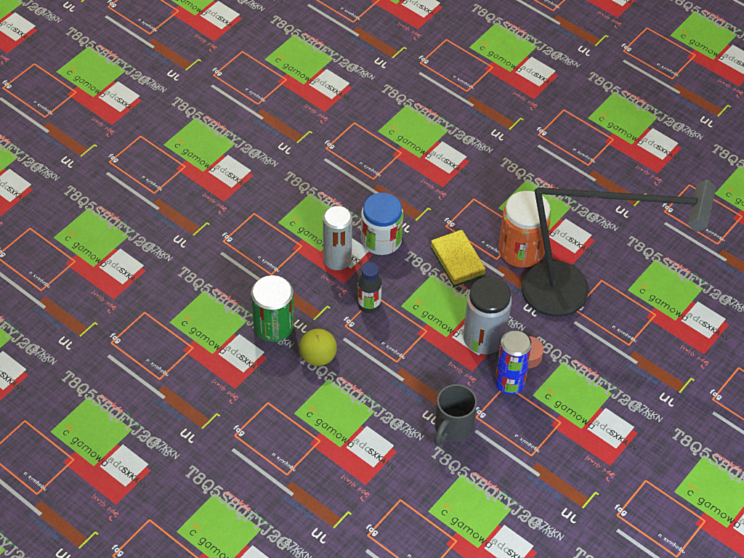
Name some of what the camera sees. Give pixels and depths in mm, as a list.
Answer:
- can (272, 308): 2893 mm
- jar (487, 314): 2872 mm

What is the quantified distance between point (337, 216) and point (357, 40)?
0.582 m

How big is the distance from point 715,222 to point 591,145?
291 mm

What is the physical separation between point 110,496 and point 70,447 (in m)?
0.120

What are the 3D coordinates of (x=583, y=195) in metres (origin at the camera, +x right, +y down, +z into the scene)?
(0.359, -0.143, 2.812)

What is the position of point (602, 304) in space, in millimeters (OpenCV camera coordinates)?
(425, 47, 3043)

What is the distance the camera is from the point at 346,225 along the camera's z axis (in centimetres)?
297.3

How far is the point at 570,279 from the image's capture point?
305.3cm

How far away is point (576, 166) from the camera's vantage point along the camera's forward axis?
3235 millimetres

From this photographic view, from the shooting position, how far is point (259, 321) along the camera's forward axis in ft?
9.642

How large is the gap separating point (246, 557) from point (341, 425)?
29.7 cm

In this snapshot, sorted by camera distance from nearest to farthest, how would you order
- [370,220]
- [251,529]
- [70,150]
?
[251,529] < [370,220] < [70,150]

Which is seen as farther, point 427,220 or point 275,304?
point 427,220

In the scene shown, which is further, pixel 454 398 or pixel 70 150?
pixel 70 150

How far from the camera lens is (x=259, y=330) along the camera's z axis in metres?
2.963

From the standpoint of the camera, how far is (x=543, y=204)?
9.873 feet

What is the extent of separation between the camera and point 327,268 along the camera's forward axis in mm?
3079

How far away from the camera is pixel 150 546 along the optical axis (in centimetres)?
274.0
